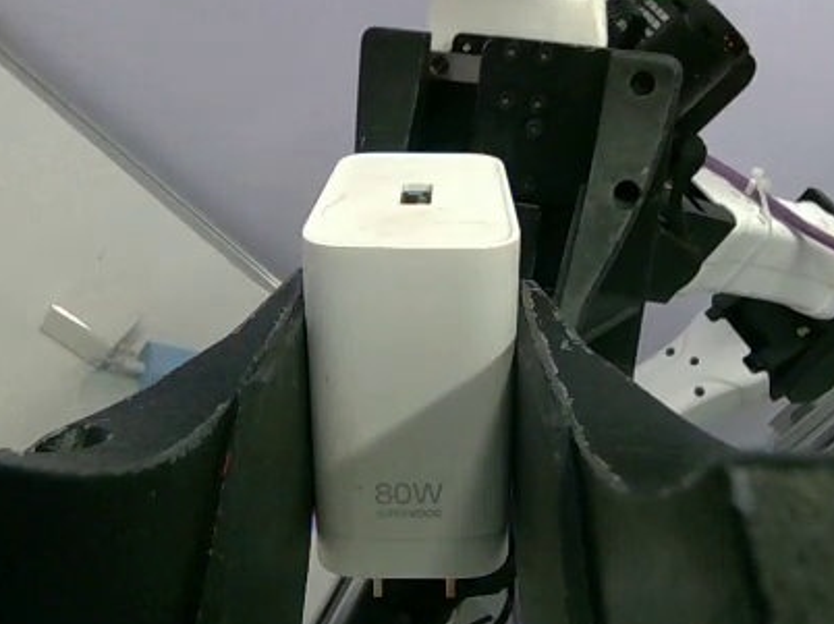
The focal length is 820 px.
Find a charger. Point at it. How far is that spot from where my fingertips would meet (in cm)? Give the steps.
Where the fingertips would meet: pixel (423, 292), depth ≈ 14.9 cm
Charger: pixel (413, 419), depth ≈ 11.2 cm
Ahead = object depth - fingertip depth = 11.2 - 14.9 = -3.7 cm
Right of the fingertips ≈ 0.0 cm
Down from the fingertips ≈ 1.3 cm
Total distance = sqrt(ahead^2 + right^2 + down^2) = sqrt((-3.7)^2 + 0.0^2 + 1.3^2) = 3.9 cm
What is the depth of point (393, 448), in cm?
11.3
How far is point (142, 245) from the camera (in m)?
0.77
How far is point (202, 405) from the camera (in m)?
0.09
